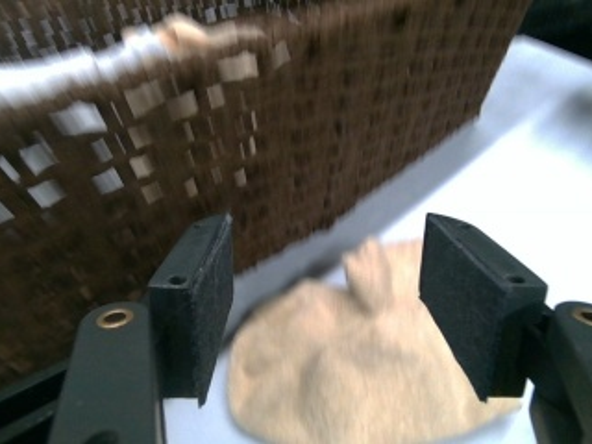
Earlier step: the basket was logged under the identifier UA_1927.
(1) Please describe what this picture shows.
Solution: A black two-fingered gripper is positioned above a crumpled beige fabric item lying on a white surface beside a brown woven basket.
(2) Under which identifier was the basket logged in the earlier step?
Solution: The basket was logged under the identifier UA_1927.
(3) Compute the depth of the point seen at x=357, y=356 in camera coordinates.
Solution: 18.9 centimeters.
(4) Which is closer to the camera if you compare the spot at x=54, y=119 and the spot at x=452, y=411?
Solution: The spot at x=54, y=119.
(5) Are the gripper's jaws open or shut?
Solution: They are open.
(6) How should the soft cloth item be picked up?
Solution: Pinch a raised fold of the fabric gently between the fingers and lift it straight up.
